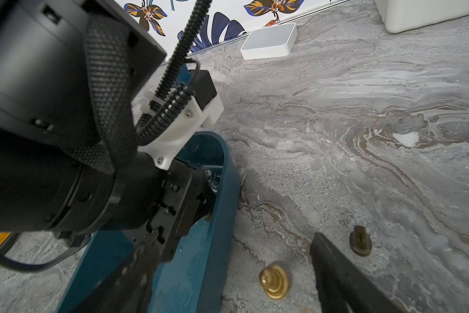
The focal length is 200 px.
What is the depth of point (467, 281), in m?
0.143
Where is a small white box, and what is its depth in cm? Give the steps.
Location: (269, 42)
Endpoints: (241, 47), (296, 37)
Span in the image = sqrt((296 - 241)^2 + (47 - 37)^2) = 56 px
True span: about 11.3 cm
Depth = focal length * true span / span in the image = 200 * 11.3 / 56 = 40.4 cm
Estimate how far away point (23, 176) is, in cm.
9.6
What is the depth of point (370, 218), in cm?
18.7
